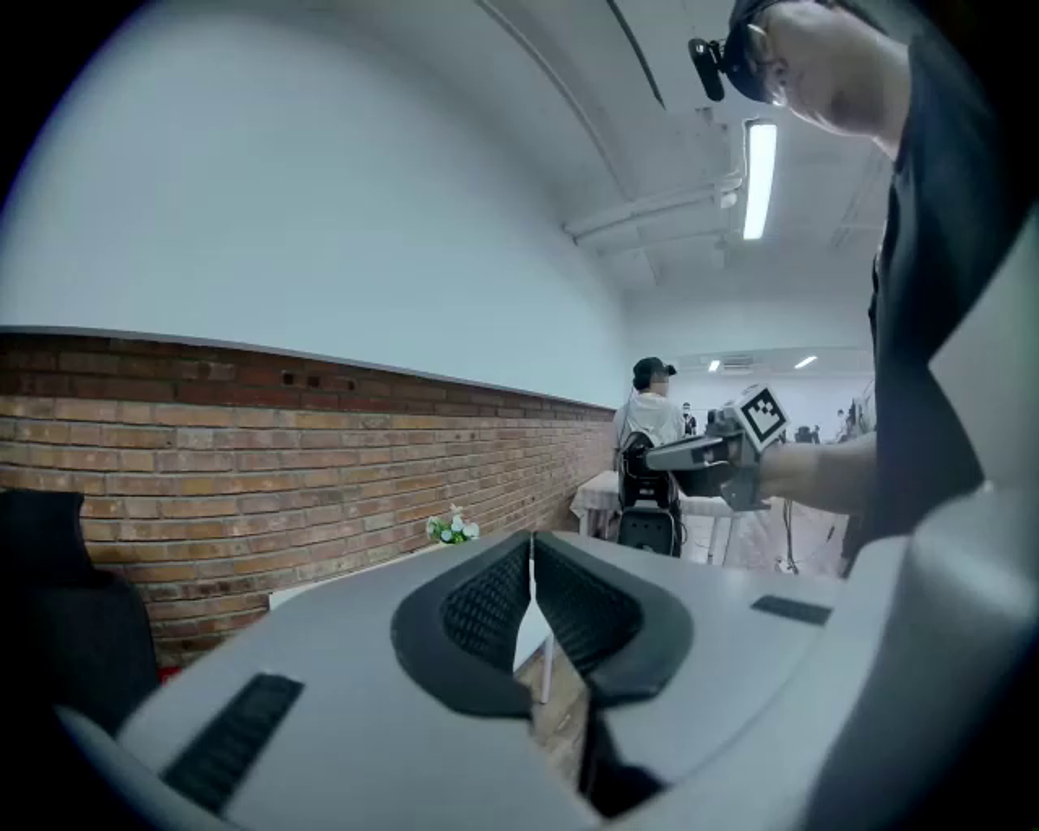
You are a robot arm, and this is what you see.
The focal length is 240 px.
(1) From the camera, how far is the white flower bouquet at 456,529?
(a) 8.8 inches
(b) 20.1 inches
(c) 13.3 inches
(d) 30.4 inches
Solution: (d)
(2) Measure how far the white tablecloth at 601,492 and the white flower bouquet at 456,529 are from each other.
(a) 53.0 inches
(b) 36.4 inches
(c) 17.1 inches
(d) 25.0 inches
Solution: (a)
